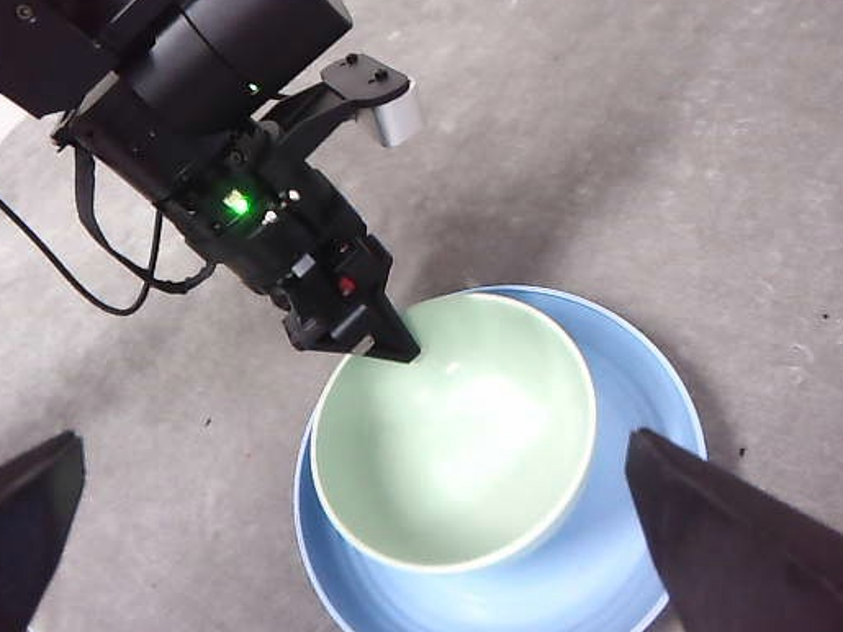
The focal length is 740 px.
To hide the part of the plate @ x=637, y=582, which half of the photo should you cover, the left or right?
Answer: right
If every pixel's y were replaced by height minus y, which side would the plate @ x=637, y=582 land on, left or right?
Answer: right
